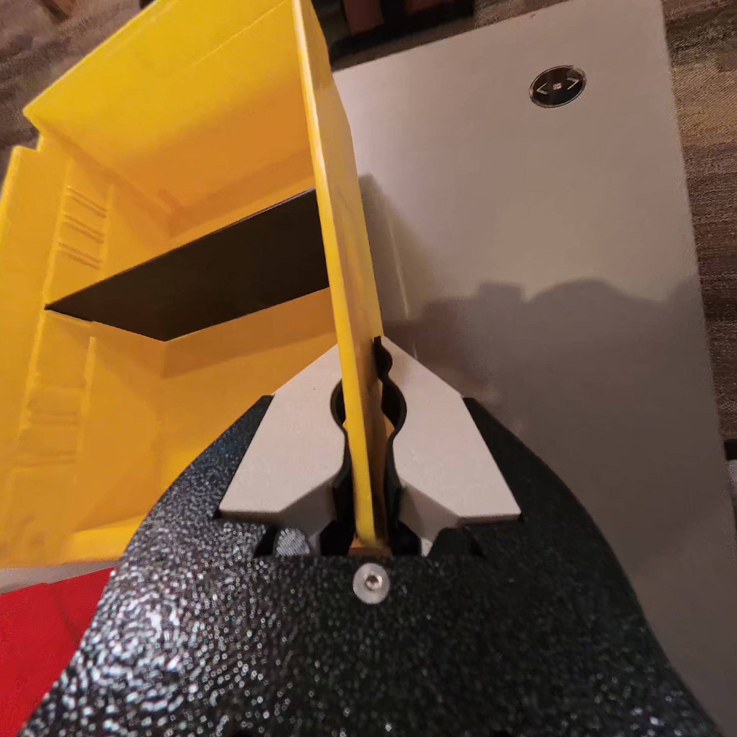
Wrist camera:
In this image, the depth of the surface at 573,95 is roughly 22 cm.
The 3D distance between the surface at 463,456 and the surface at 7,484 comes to 23 cm.
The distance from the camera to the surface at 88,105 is 21 cm.
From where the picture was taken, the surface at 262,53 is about 20 cm away.
